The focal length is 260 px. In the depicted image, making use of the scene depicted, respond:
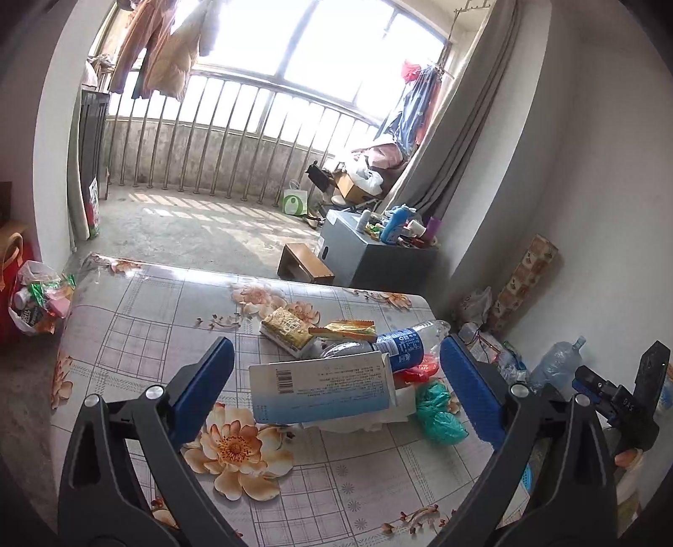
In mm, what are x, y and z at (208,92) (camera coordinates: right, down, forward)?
(-1049, -1401, 1530)

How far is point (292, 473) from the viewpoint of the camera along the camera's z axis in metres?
0.210

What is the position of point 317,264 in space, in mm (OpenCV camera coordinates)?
(-106, -13, 1270)

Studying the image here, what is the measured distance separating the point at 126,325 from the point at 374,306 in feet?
1.546

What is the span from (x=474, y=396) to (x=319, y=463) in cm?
24.7

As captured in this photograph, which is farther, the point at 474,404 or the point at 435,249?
the point at 435,249

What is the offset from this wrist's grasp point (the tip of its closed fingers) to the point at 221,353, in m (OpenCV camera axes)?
(-0.049, 0.002, -0.034)

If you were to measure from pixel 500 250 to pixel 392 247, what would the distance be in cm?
88.8

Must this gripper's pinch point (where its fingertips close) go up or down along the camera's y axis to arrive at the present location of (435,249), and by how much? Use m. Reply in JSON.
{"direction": "up", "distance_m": 0.132}

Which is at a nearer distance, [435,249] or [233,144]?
[435,249]

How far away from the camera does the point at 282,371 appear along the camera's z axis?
259 millimetres

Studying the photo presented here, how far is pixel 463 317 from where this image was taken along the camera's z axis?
1539 mm

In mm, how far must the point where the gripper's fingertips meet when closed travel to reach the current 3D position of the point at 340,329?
232

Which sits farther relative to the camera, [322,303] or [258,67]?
[258,67]

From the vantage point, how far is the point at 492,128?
1.183 m

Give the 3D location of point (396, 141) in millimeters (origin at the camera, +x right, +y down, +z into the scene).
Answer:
(415, -905, 1680)

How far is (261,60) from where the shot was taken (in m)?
1.657

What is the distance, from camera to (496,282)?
1.646 m

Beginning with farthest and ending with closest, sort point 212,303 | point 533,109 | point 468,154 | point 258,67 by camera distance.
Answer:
point 258,67, point 468,154, point 533,109, point 212,303

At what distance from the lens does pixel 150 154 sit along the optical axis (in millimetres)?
1615

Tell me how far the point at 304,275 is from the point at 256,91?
1626 mm

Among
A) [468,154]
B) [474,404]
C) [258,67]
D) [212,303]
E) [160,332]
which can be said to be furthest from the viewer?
[258,67]

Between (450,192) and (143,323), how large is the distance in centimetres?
164.0

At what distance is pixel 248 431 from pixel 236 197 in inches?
88.21

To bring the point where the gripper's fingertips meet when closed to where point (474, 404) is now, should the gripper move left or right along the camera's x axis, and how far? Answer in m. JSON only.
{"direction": "right", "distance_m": 0.050}

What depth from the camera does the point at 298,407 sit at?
0.814 ft

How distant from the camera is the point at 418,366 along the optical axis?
13.98 inches
